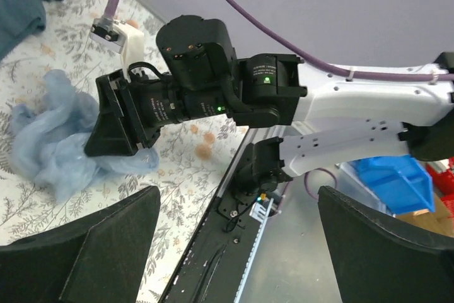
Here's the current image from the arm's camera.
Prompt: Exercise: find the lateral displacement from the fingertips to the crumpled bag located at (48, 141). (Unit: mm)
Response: 268 mm to the left, roughly.

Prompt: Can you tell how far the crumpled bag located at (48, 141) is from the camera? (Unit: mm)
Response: Maybe 369 mm.

